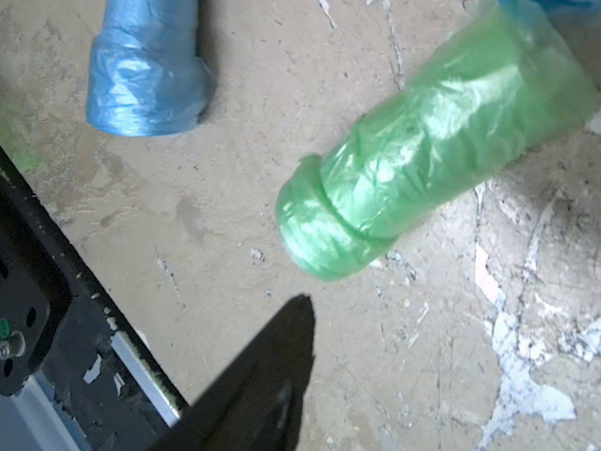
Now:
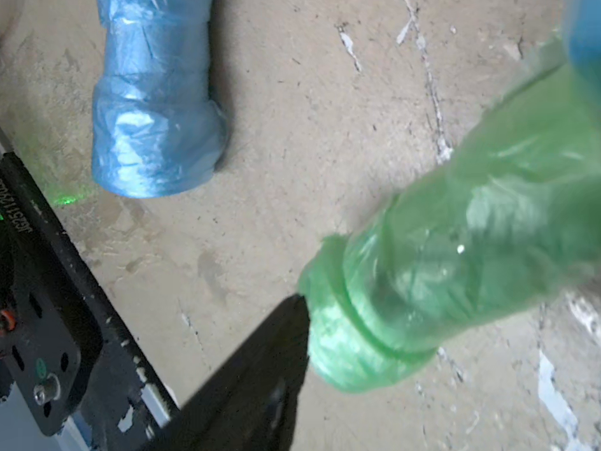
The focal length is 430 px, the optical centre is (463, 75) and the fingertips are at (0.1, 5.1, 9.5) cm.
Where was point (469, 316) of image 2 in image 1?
[420, 195]
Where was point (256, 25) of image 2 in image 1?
out of view
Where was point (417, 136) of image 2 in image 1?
[381, 79]
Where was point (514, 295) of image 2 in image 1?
[454, 173]
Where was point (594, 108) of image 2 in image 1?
[509, 27]
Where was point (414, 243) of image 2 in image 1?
[380, 139]
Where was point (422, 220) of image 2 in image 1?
[386, 123]
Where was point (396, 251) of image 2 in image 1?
[364, 150]
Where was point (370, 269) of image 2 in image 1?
[343, 169]
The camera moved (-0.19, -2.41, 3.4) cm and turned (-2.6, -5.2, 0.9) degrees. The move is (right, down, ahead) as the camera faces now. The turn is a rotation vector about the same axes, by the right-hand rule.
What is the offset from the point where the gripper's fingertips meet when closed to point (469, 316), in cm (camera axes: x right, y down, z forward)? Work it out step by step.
Same point in image 1: (420, 195)
Lens distortion: small
With the camera's turn undone = (420, 195) rotated by (2.6, 5.2, -0.9) degrees = (461, 174)
Shift in y = 174 - 316 = -142 px
Pixels from centre = 174 - 75 = 99 px
Depth = (focal length * move down - pixels from centre * move ahead) / shift = (430 * (-2.41) - 99 * 3.4) / (-142) = (-1036.3 - 336.6) / (-142) = -1372.9 / (-142) = 9.7 cm
Right of the camera: about 0.1 cm
Down from the camera: about 5.1 cm
Offset = (right, down, depth) - fingertips = (0.1, 5.1, 9.7) - (0.1, 5.1, 9.5) = (0.0, 0.0, 0.2) cm
Would closing now pinch that exact spot? yes
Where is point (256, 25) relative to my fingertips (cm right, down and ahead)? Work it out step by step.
Same point in image 1: out of view, so can't triangulate
Depth by eye: about 16.7 cm
Right of the camera: about -8.1 cm
Down from the camera: about -1.8 cm
Offset = (right, down, depth) - fingertips = (-8.1, -1.8, 16.7) - (0.1, 5.1, 9.5) = (-8.2, -6.9, 7.2) cm
Would closing now pinch that exact spot? no
